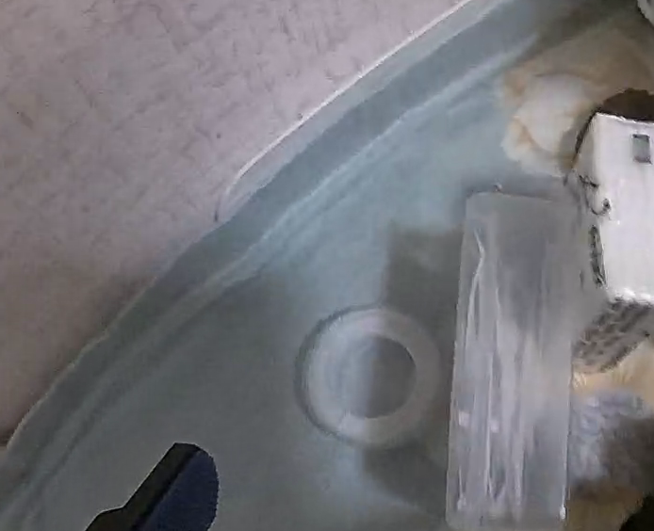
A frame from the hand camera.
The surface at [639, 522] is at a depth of 10cm.
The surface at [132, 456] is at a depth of 17cm.
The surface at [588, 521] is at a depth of 11cm.
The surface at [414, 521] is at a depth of 13cm.
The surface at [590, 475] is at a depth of 11cm.
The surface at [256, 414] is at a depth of 16cm.
